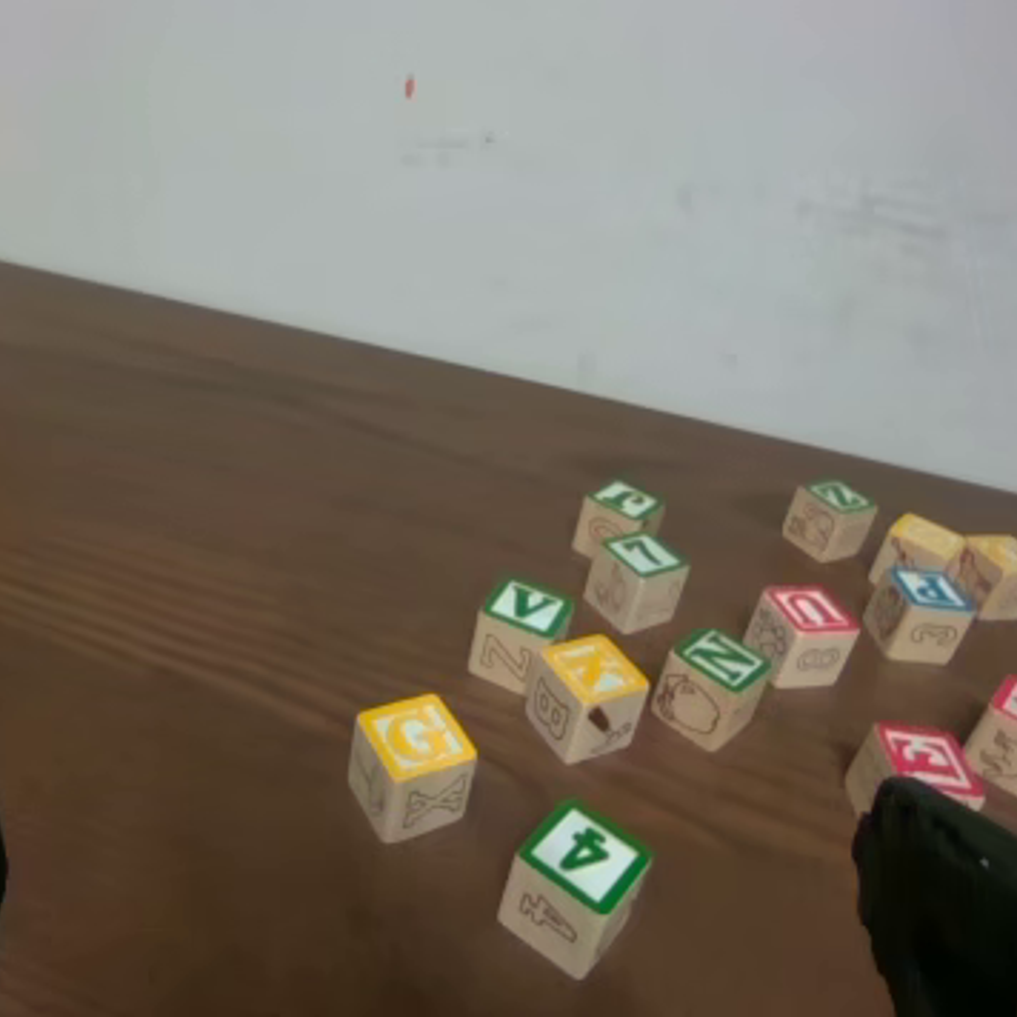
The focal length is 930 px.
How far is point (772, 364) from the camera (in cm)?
58.3
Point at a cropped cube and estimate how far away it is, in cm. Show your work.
Location: (712, 684)
Opposite edges: (679, 732), (738, 644)
Size in the image = √((738 - 679)² + (732 - 644)²) = 106 px
Physical size ≈ 4.0 cm
Depth = focal length · physical size / size in the image = 930 · 4.0 / 106 = 35.1 cm
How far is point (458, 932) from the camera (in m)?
0.270
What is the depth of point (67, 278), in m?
0.674
